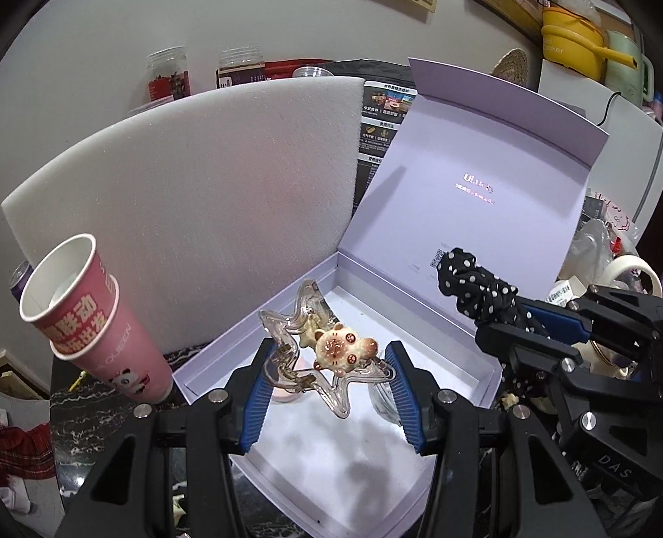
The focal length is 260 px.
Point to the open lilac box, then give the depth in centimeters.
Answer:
[460, 330], 22.9 centimeters

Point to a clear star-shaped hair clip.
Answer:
(314, 365)

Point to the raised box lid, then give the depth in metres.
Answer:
(481, 193), 0.222 metres

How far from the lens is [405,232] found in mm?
262

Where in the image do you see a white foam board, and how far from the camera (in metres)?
(202, 193), 0.182 metres

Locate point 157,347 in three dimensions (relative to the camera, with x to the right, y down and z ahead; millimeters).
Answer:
(-198, 88, 241)

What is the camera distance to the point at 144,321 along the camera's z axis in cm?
21.5

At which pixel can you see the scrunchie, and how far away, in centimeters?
(481, 292), 10.8 centimeters

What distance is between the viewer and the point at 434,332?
25.5 centimetres

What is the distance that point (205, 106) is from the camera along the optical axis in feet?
0.460

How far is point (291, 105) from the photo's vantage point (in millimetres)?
170

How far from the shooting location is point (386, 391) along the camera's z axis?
22.7cm

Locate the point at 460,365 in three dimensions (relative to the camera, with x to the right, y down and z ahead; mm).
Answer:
(141, 104, 250)

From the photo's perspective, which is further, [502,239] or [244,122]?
[502,239]

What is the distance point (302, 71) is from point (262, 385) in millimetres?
344

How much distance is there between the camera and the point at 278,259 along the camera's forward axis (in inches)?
10.35

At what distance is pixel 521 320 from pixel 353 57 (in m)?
0.470

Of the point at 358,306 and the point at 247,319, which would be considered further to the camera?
the point at 358,306

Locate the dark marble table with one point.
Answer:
(95, 437)

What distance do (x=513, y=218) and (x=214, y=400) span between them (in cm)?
26.6

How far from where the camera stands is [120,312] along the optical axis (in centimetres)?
15.4

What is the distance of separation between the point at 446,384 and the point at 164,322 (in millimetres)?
303

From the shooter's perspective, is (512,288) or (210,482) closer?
(210,482)
